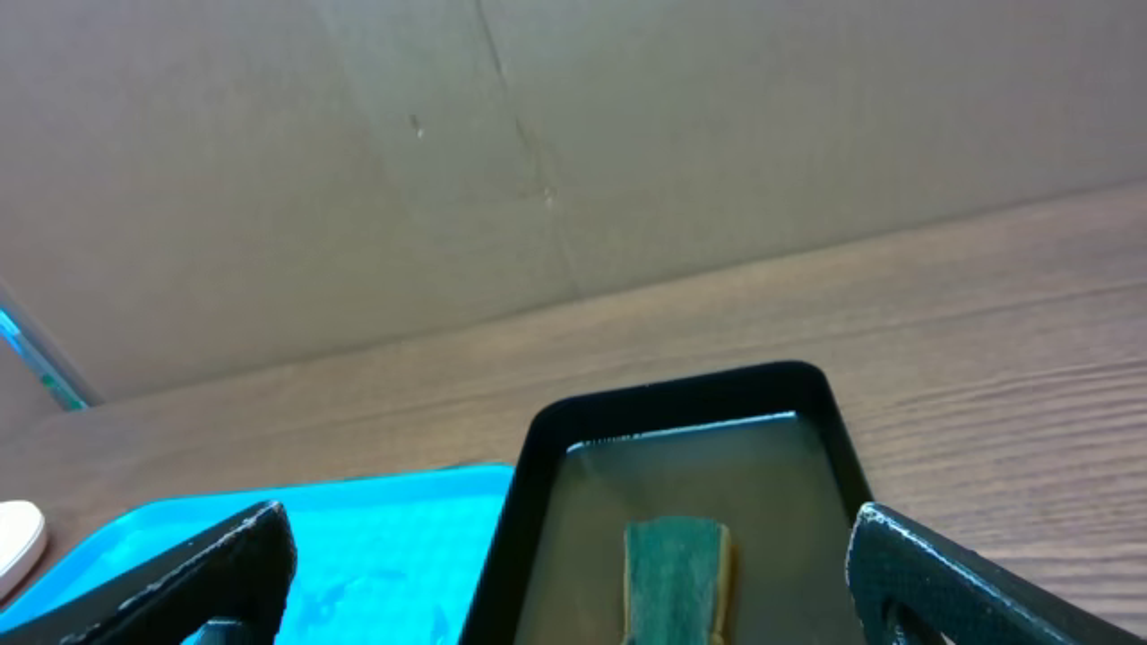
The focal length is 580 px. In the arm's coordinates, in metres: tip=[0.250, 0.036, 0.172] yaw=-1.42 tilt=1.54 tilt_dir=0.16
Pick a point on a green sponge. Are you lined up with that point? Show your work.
Green sponge: at (678, 547)
Going straight down, the gripper lands: below the picture
Error right in the picture ≈ 0.005 m
Error up in the picture ≈ 0.129 m
Picture right, in the arm's axes = (cos(yaw), sin(yaw)) = (cos(-1.42), sin(-1.42)) = (0.150, -0.989)
Picture up, in the arm's axes = (-sin(yaw), cos(yaw)) = (0.989, 0.150)
Move = error right · picture right + error up · picture up = 0.005 · (0.150, -0.989) + 0.129 · (0.989, 0.150) = (0.128, 0.014) m
New position = tip + move = (0.250, 0.036) + (0.128, 0.014) = (0.378, 0.050) m
Length of the move = √(0.128² + 0.014²) = 0.129 m
Lined up (within 0.02 m)? 0.129 ≥ 0.02, so no
